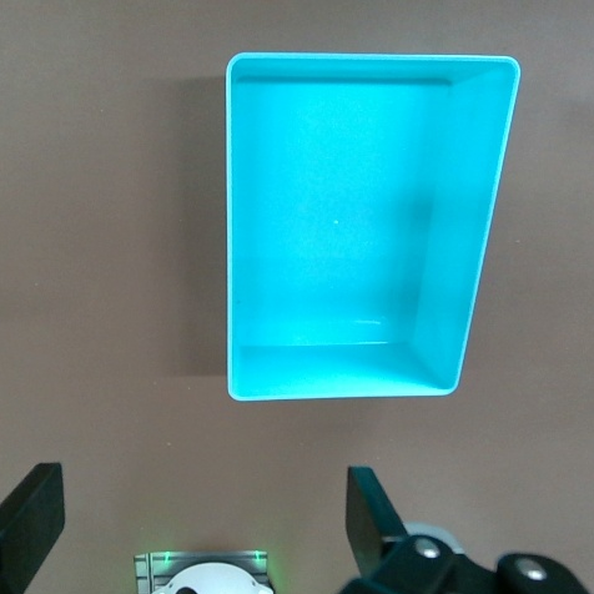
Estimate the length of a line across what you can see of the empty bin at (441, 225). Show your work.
Actual size: about 26.0 cm
Edges: (227, 227), (489, 227)
Apparent size = 489 - 227 = 262 px
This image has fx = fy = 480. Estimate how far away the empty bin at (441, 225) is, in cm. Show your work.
Distance from the camera = focal length * actual size / apparent size = 480 * 26.0 / 262 = 47.6 cm
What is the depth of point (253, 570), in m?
0.723
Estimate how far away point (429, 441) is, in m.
0.651
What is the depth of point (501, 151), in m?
0.414
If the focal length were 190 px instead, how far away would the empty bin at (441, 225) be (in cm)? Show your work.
Distance from the camera = focal length * actual size / apparent size = 190 * 26.0 / 262 = 18.9 cm
